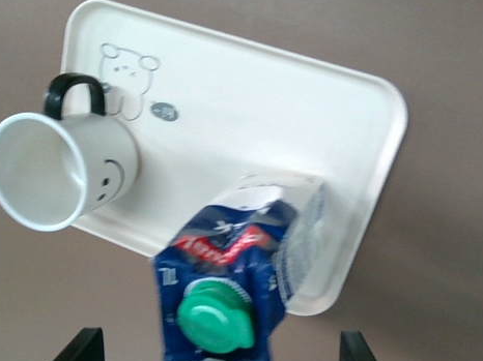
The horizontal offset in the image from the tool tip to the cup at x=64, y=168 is 165 millimeters left.
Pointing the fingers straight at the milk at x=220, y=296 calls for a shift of 3 millimeters left and 15 millimeters up.
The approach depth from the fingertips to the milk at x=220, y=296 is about 10 millimeters.
